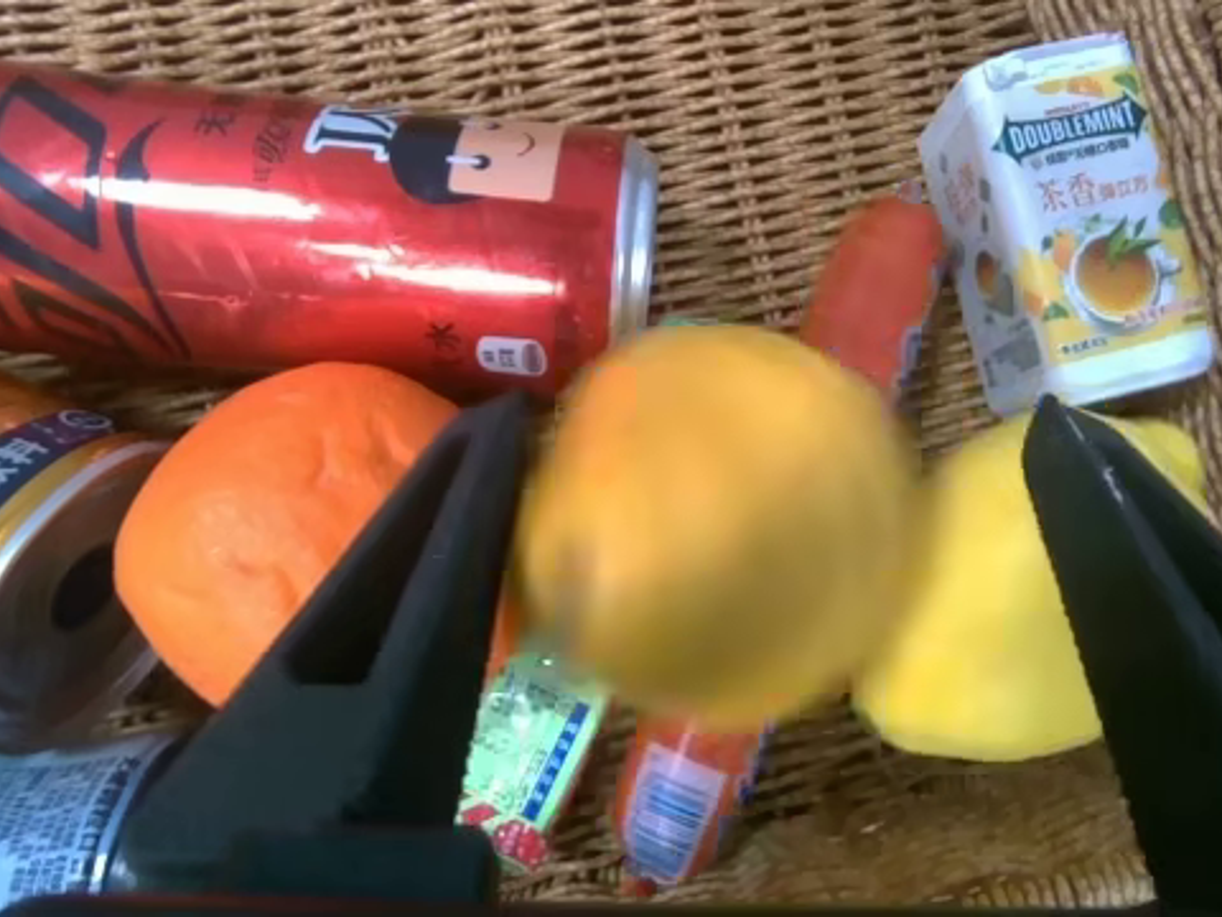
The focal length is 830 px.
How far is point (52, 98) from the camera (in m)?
0.153
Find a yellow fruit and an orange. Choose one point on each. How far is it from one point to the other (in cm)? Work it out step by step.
Yellow fruit: pixel (714, 543), depth ≈ 11.7 cm
Orange: pixel (263, 495), depth ≈ 13.0 cm
Difference in the image plane ≈ 7.2 cm
Depth difference = 13.0 − 11.7 = 1.3 cm
Distance = √(difference in the image plane² + depth difference²) = √(7.2² + 1.3²) = 7.3 cm
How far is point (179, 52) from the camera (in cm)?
20.7
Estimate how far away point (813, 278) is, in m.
0.220
